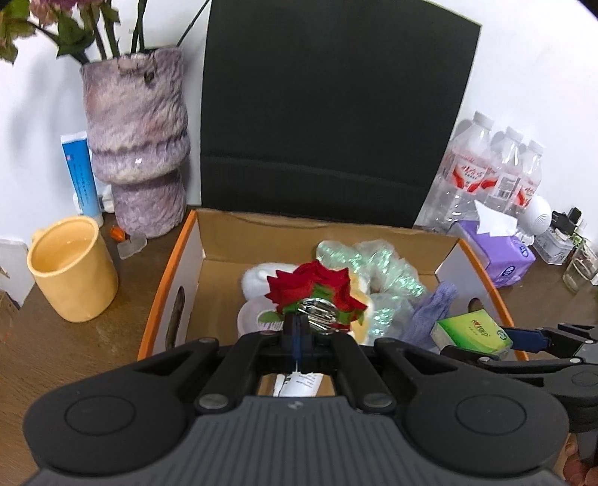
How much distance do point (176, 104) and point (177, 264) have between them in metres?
0.181

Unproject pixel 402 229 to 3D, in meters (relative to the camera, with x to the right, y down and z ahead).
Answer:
(0.122, -0.025, 0.307)

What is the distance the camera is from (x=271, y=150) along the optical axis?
26.1cm

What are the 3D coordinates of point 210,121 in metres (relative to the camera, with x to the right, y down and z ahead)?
(-0.082, -0.124, 0.238)

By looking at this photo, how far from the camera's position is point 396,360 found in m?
0.078

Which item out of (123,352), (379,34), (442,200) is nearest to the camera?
(379,34)

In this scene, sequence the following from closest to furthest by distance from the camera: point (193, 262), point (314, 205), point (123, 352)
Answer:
point (123, 352) < point (193, 262) < point (314, 205)

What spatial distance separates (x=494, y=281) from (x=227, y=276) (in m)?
0.377

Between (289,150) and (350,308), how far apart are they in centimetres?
16.8

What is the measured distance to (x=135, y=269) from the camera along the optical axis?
0.302m

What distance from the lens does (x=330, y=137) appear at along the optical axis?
9.95 inches

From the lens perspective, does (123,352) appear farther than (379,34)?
Yes

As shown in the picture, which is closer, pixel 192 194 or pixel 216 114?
pixel 216 114

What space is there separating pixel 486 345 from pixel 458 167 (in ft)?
0.914

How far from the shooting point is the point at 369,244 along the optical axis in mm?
298

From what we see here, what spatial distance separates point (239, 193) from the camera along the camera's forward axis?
0.949 ft

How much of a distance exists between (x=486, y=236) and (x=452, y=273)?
0.086 metres

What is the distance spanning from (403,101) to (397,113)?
1.4cm

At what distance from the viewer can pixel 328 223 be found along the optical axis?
0.297 metres

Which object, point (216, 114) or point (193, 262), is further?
point (193, 262)

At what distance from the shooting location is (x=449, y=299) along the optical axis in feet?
0.867

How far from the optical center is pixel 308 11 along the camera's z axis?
173 millimetres

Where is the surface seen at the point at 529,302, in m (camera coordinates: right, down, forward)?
(0.398, 0.087, 0.350)
